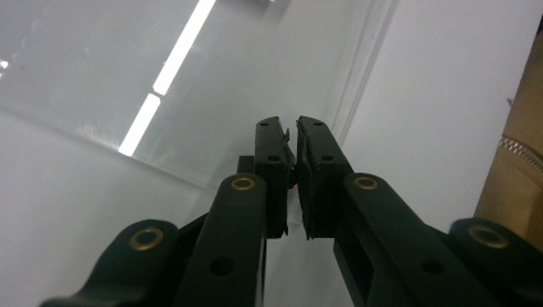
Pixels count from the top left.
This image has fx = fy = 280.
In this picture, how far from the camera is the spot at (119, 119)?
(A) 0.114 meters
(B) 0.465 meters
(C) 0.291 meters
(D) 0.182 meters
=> (A)
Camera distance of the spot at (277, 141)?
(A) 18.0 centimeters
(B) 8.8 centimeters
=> (B)
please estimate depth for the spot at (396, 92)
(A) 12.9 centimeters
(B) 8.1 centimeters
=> (A)
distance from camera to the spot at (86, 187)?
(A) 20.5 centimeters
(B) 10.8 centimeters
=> (B)
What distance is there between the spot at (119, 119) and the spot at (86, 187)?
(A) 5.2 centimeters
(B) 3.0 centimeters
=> (B)
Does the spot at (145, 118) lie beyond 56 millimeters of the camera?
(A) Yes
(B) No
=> (A)
